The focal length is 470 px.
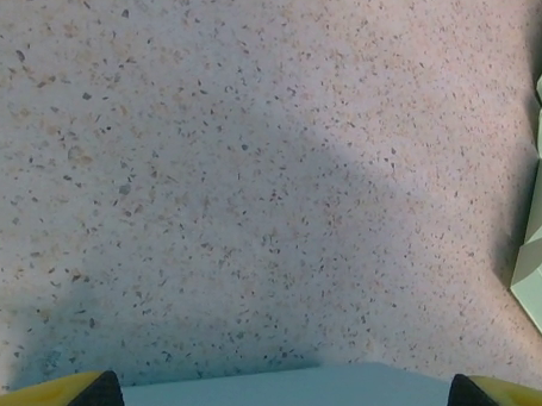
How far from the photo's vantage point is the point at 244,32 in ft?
0.760

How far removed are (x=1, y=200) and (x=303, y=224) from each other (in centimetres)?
13.8

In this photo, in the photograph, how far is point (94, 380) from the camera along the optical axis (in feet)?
0.272

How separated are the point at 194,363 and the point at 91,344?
0.047 metres

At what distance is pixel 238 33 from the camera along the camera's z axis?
0.752 ft

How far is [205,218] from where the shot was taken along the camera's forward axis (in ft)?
0.693

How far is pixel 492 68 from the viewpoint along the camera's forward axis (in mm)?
370

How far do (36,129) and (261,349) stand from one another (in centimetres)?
13.8

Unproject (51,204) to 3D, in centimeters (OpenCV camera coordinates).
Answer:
(-8.2, 0.1, 17.4)

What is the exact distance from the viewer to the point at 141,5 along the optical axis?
20.1cm

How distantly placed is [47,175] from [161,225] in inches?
1.91

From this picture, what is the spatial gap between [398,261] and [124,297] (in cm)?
17.1

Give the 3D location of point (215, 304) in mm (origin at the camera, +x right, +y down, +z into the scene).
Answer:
(-26, 46, 210)

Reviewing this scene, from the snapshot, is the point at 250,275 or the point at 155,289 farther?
the point at 250,275

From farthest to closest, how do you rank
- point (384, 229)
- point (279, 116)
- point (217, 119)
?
point (384, 229)
point (279, 116)
point (217, 119)

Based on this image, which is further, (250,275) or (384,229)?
(384,229)

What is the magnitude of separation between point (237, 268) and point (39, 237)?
3.41 inches

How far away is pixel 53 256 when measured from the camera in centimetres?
17.3

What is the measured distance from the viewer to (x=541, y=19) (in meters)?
0.427

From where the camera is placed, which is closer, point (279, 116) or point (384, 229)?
point (279, 116)

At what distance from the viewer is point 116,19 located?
0.637ft

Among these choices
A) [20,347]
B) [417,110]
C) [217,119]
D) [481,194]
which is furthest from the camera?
[481,194]

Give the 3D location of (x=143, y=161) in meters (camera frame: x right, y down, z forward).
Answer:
(-0.053, -0.017, 0.196)
